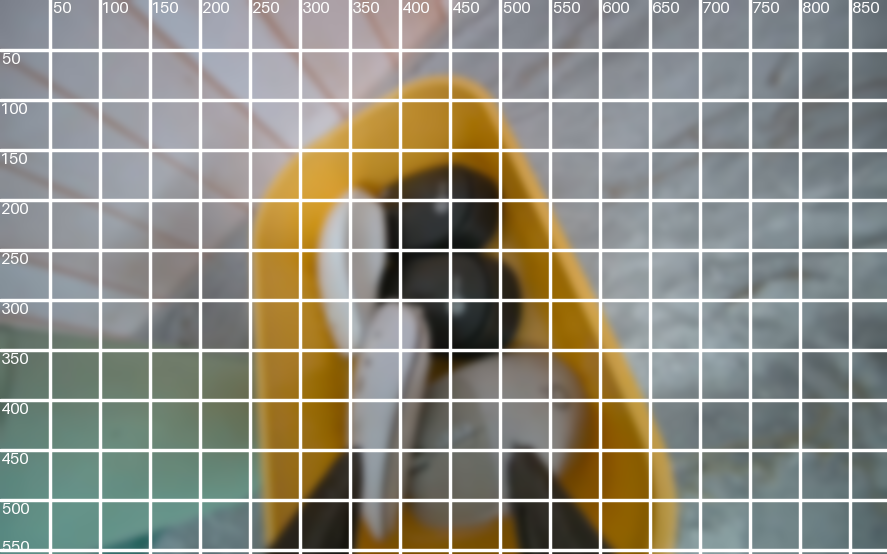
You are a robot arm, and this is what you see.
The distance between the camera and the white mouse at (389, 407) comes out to 126 millimetres.
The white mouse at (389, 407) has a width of 31 millimetres.
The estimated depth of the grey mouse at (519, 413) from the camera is 133 millimetres.
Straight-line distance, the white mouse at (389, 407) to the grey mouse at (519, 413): 55 millimetres.
